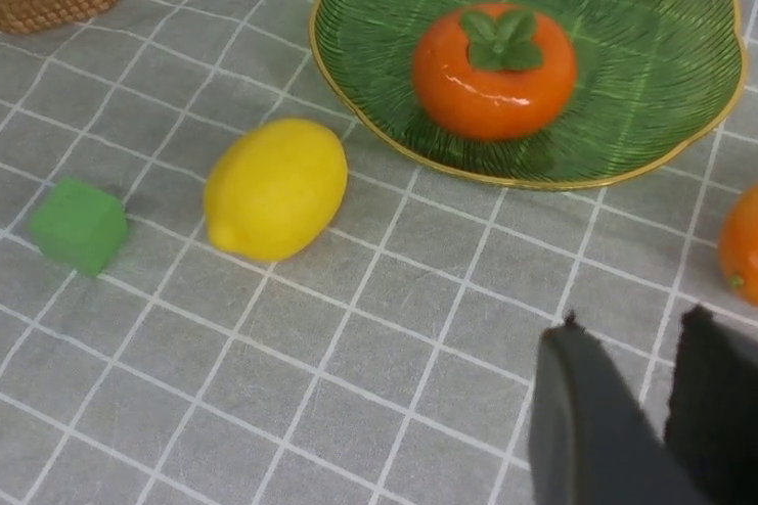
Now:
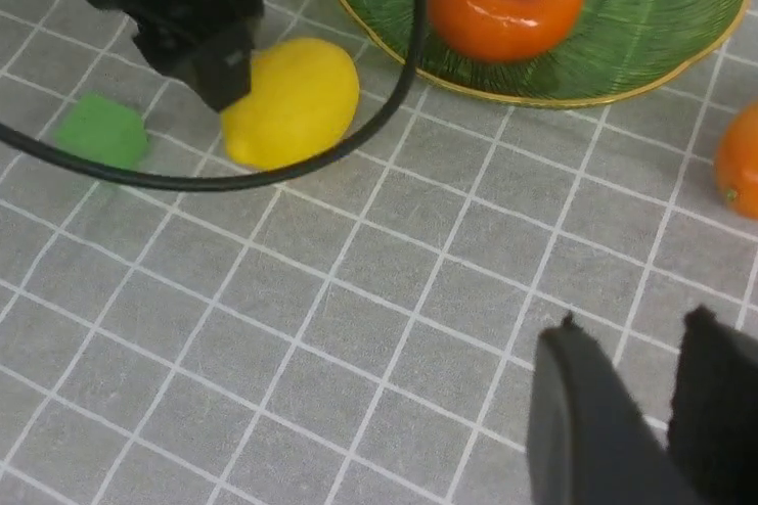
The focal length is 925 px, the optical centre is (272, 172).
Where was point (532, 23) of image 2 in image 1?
[524, 101]
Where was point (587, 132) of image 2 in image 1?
[585, 214]
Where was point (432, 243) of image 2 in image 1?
[426, 334]
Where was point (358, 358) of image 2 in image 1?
[351, 461]
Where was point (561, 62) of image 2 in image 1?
[554, 141]
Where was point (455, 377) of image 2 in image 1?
[454, 482]
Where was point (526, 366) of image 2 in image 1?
[529, 468]
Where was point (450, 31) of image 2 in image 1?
[440, 109]
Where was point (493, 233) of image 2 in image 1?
[490, 322]
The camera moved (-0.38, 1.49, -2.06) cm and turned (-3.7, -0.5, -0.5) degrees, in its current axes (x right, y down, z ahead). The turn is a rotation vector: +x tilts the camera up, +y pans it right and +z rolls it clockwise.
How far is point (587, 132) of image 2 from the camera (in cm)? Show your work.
In image 1: (585, 214)
Lens distortion: small
Without the rotation = (585, 214) rotated by (3.7, 0.5, 0.5) degrees = (594, 157)
Disparity in y = 157 - 132 = 25 px
Pixels from centre = 157 - 172 = -15 px
Depth = (focal length * move down - pixels from centre * move ahead) / disparity = (925 * 1.49 - (-15) * (-2.06)) / 25 = (1378.25 - 30.9) / 25 = 1347.35 / 25 = 53.9 cm
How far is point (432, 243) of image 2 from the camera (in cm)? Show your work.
In image 1: (426, 334)
Lens distortion: small
Without the rotation = (426, 334) rotated by (3.7, 0.5, 0.5) degrees = (432, 275)
Disparity in y = 275 - 243 = 32 px
Pixels from centre = 275 - 172 = 103 px
Depth = (focal length * move down - pixels from centre * move ahead) / disparity = (925 * 1.49 - 103 * (-2.06)) / 32 = (1378.25 - (-212.18)) / 32 = 1590.43 / 32 = 49.7 cm
